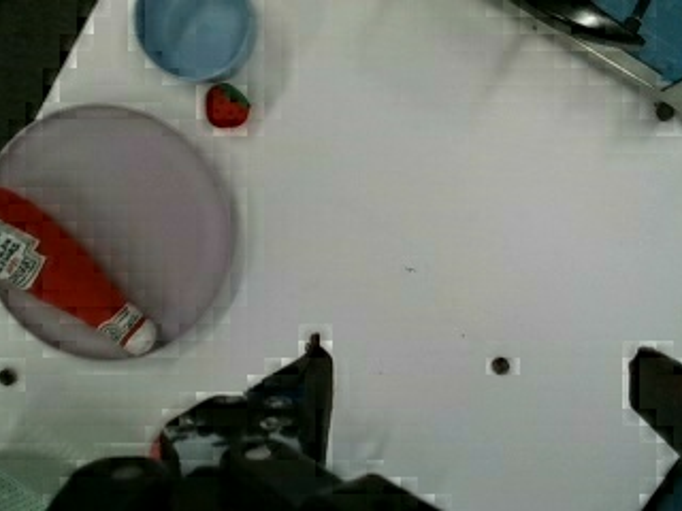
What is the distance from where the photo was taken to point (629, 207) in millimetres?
644

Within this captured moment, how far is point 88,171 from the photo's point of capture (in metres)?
0.616

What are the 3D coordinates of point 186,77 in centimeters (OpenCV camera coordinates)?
(-13.8, -15.9, 58.7)

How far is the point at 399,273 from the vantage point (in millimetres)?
633

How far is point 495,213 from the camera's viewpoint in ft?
2.106

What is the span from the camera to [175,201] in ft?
2.040

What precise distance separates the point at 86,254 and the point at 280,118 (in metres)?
0.218

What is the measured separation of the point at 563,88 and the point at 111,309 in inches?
18.77

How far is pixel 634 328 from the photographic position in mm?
637

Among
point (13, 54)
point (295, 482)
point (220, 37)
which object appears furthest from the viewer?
point (13, 54)

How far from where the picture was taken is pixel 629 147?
64.7cm

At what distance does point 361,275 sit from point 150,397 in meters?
0.229

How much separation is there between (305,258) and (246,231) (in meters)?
0.063

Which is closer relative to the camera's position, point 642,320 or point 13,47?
point 642,320

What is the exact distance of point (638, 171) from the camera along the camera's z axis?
64.6 centimetres

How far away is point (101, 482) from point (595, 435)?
0.621 m

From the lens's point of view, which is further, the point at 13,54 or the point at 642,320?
the point at 13,54

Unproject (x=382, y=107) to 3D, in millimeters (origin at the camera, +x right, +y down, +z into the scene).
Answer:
(41, -145, 639)

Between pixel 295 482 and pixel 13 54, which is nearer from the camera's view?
pixel 295 482

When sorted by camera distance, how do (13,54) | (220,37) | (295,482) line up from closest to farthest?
(295,482)
(220,37)
(13,54)

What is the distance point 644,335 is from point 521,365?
12.5cm

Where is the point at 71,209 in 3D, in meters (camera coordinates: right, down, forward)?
(-0.250, -0.043, 0.615)

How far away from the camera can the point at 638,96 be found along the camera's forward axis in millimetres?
640
